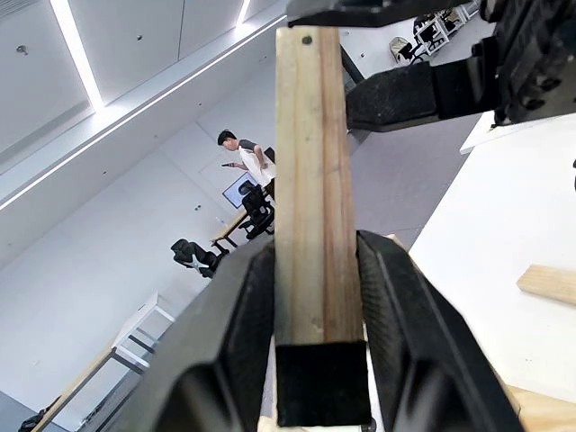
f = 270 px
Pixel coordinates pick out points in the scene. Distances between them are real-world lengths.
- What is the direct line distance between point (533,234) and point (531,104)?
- 425 mm
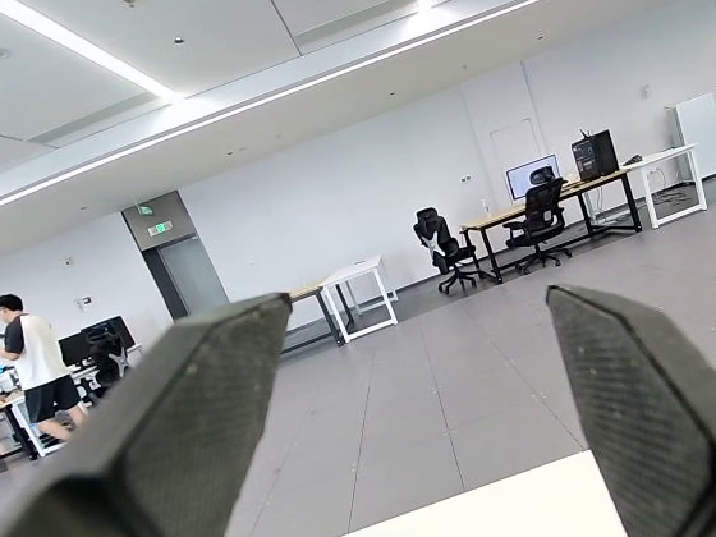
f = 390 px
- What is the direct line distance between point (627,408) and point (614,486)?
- 18 mm
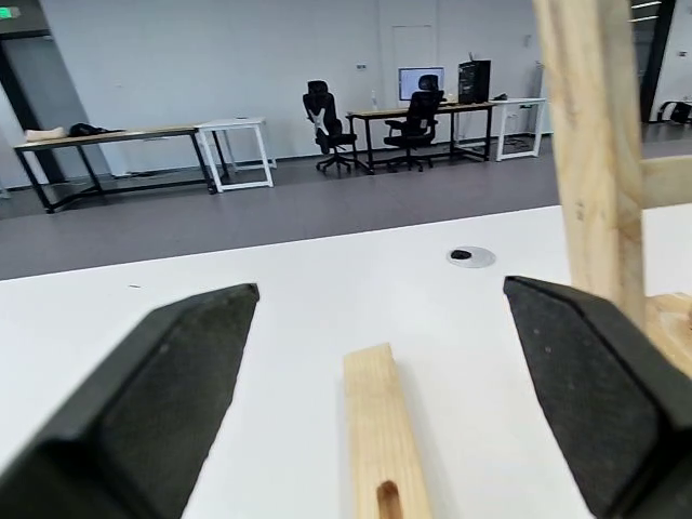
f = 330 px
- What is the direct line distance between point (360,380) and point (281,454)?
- 66 mm
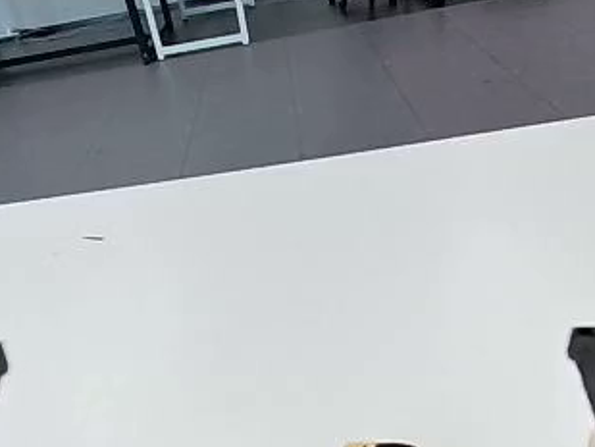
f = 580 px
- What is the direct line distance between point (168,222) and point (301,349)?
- 183 mm
